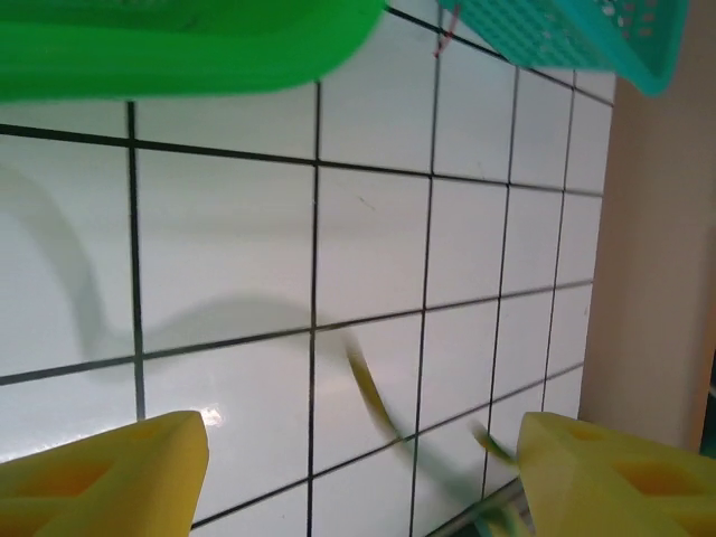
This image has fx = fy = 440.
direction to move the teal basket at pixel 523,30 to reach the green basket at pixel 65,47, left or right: left
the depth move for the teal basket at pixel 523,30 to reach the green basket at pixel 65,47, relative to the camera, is closer
